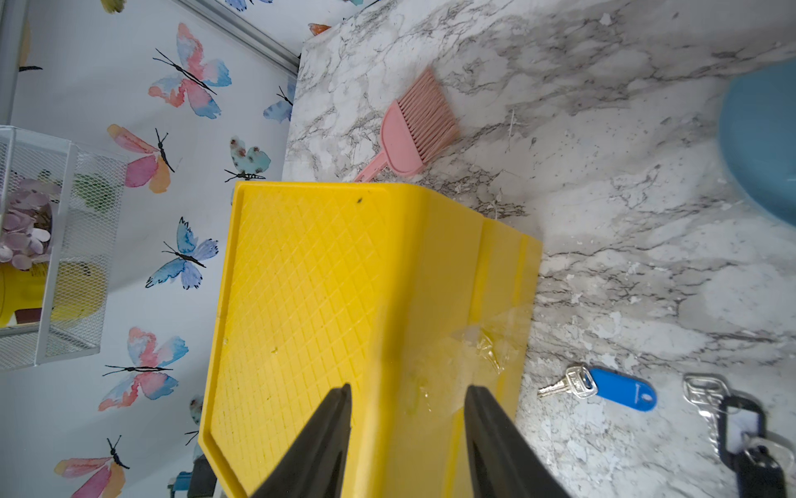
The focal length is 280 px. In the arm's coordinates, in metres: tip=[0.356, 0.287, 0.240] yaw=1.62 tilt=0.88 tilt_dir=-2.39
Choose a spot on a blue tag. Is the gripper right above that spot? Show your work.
Blue tag: at (623, 389)
Spot straight below the gripper: (546, 335)
Error right in the image ≈ 0.056 m
Error up in the image ≈ -0.037 m
Image right, in the arm's axes = (cos(yaw), sin(yaw)) = (cos(1.62), sin(1.62)) = (-0.049, 0.999)
Image up, in the arm's axes = (-sin(yaw), cos(yaw)) = (-0.999, -0.049)
Move = error right · image right + error up · image up = 0.056 · (-0.049, 0.999) + (-0.037) · (-0.999, -0.049) = (0.034, 0.058) m
Target = tip + move = (0.356, 0.287) + (0.034, 0.058) = (0.390, 0.345) m
Length of the move = √(0.034² + 0.058²) = 0.067 m
Lined up (within 0.02 m)? 0.067 ≥ 0.02, so no
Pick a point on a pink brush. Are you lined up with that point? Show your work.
Pink brush: at (418, 125)
Spot straight below the gripper: (546, 335)
Error right in the image ≈ -0.141 m
Error up in the image ≈ 0.255 m
Image right, in the arm's axes = (cos(yaw), sin(yaw)) = (cos(1.62), sin(1.62)) = (-0.049, 0.999)
Image up, in the arm's axes = (-sin(yaw), cos(yaw)) = (-0.999, -0.049)
Move = error right · image right + error up · image up = -0.141 · (-0.049, 0.999) + 0.255 · (-0.999, -0.049) = (-0.248, -0.153) m
Target = tip + move = (0.356, 0.287) + (-0.248, -0.153) = (0.108, 0.134) m
Length of the move = √((-0.248)² + (-0.153)²) = 0.291 m
Lined up (within 0.02 m)? 0.291 ≥ 0.02, so no
